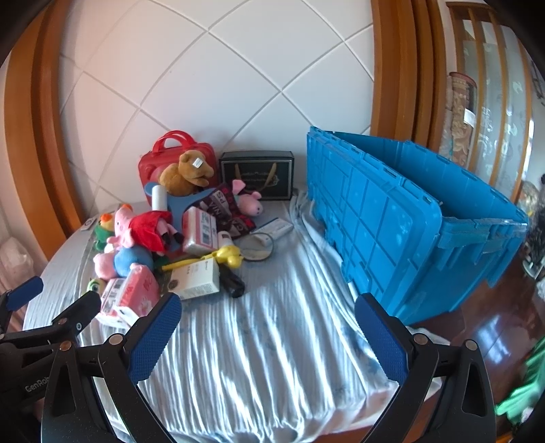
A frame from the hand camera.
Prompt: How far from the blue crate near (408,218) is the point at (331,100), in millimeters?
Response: 758 mm

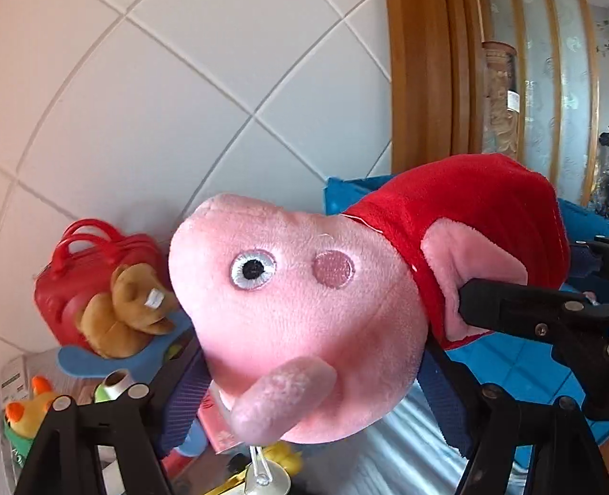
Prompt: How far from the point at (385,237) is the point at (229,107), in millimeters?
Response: 635 mm

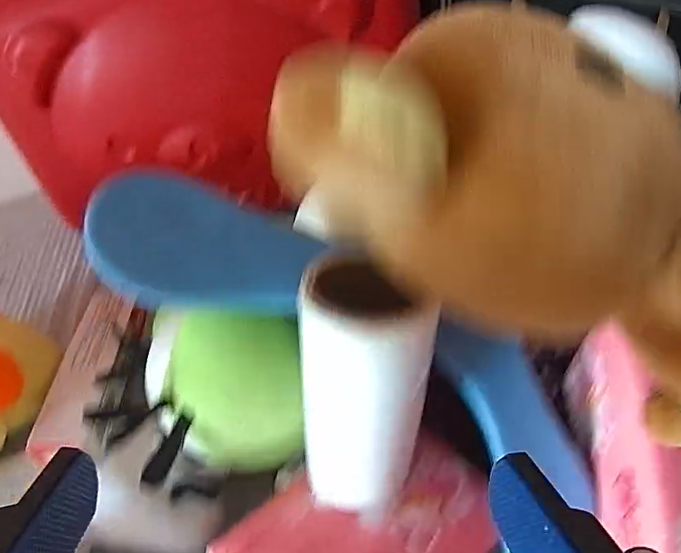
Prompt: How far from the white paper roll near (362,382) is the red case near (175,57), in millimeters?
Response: 215 mm

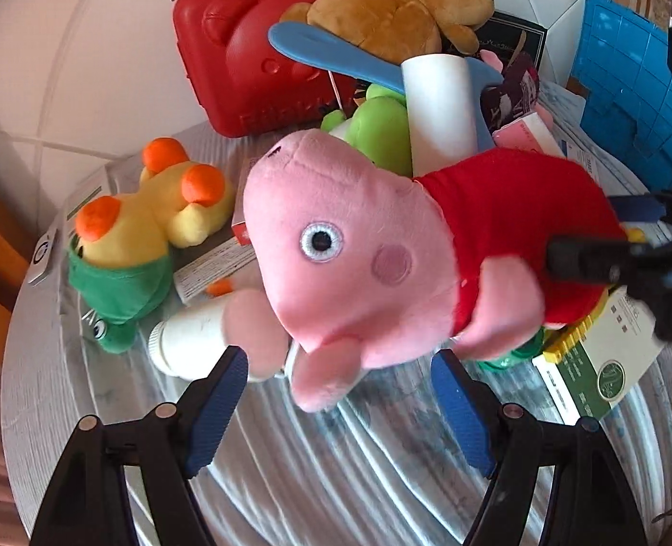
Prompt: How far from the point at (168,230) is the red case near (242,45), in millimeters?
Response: 206 mm

